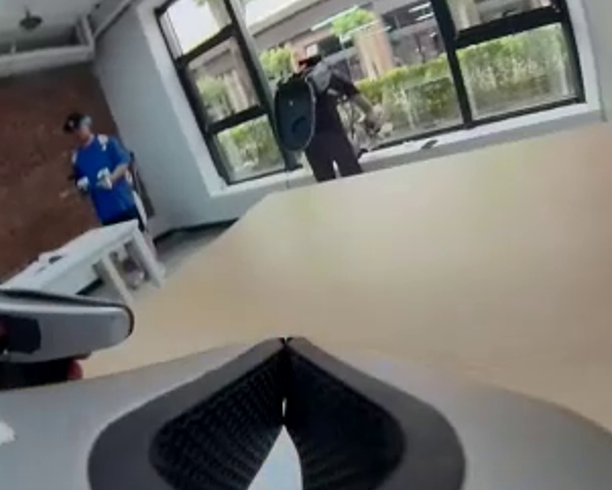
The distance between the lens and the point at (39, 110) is 90.7 inches.
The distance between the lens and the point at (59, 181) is 101.4 inches.
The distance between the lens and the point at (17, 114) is 82.8 inches.
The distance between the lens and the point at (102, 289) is 108.7 inches.
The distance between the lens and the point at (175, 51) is 101.3 inches.
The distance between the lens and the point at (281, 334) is 14.7 inches.
